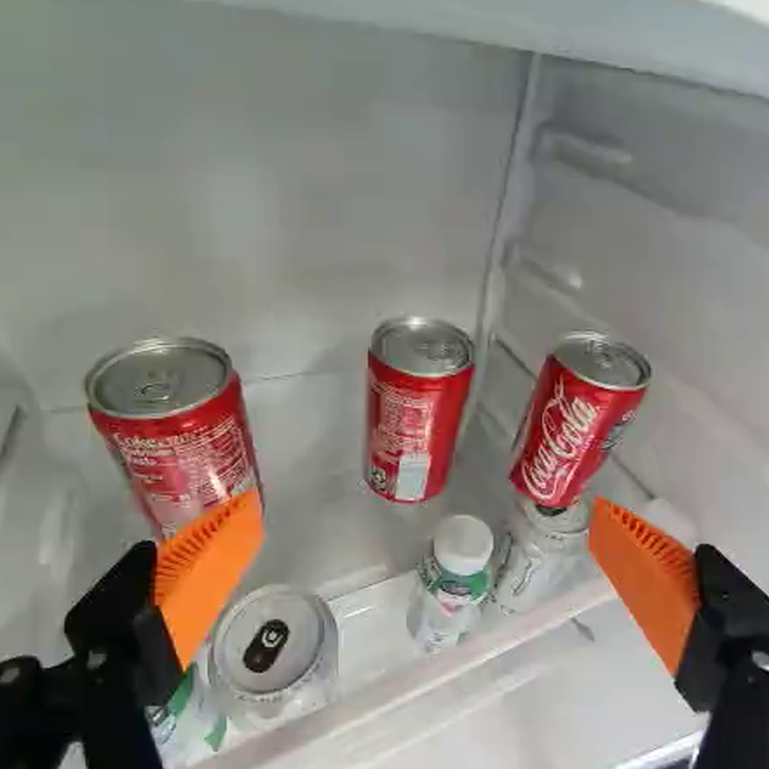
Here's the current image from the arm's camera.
[request] What's the grasp width for the red can at (593, 379)? A rough figure will do. Tell me briefly.
[reply] Approximately 5 cm.
[request] Need the red can at (593, 379)'s length. A rough figure will do. Tell me briefly.
[reply] About 11 cm.
[request] Compute the depth of the silver-topped can at (166, 408) in camera coordinates. A rough figure will do. Tell me briefly.
[reply] About 16 cm.
